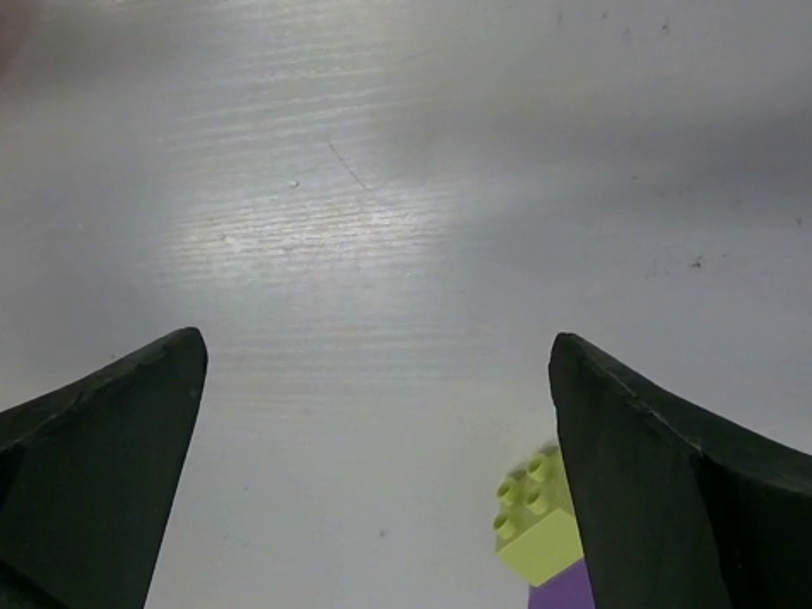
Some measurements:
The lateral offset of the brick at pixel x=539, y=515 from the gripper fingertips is 0.052 m to the right.
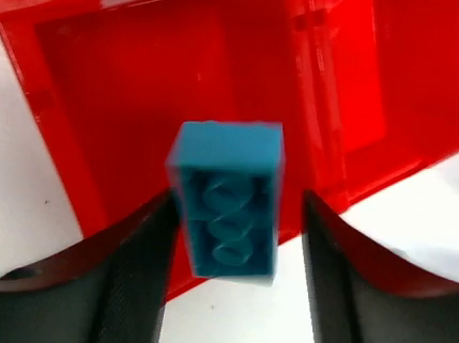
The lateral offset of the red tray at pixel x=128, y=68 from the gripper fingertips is 0.064 m to the left.
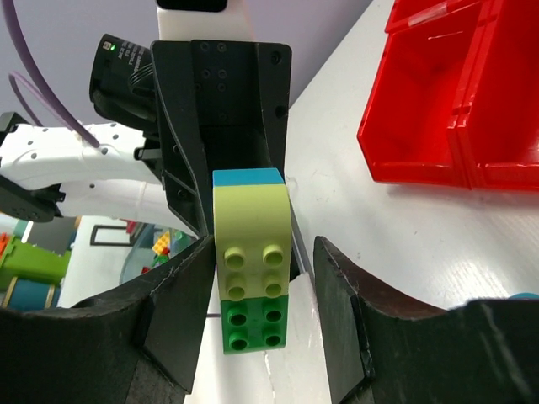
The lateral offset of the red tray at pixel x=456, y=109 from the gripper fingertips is 0.164 m to the right.
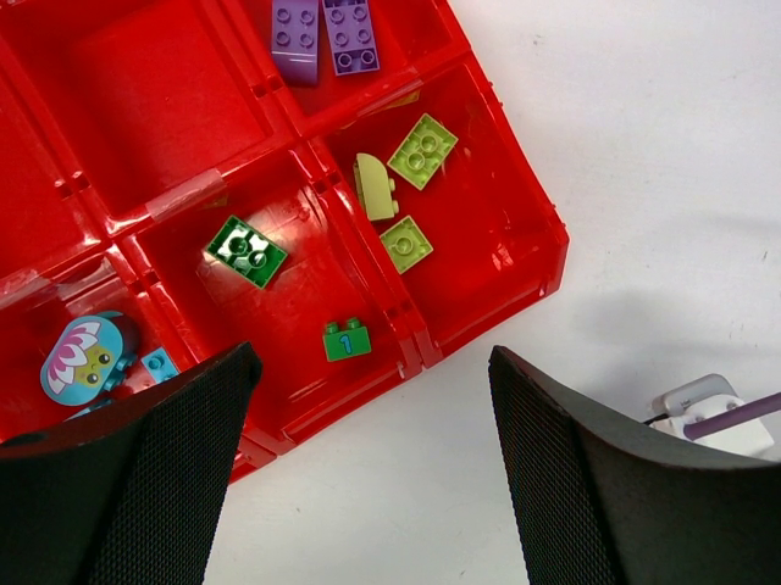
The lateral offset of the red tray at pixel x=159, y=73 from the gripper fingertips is 0.160 m to the left.
